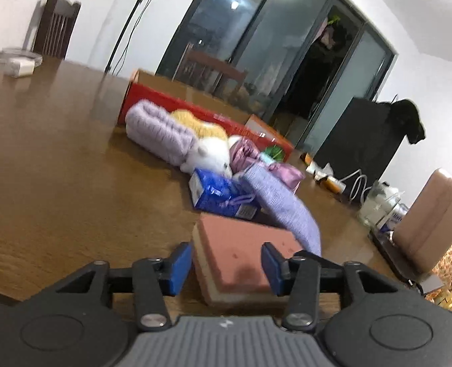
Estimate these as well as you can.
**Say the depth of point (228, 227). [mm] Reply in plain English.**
The distance between the camera and point (228, 227) comes out to 184 millimeters.

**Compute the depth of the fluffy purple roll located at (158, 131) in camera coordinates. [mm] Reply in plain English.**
The camera depth at the fluffy purple roll located at (158, 131) is 292 millimeters.

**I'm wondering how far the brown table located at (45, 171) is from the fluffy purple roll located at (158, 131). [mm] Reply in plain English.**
The vector from the fluffy purple roll located at (158, 131) to the brown table located at (45, 171) has a length of 145 millimeters.

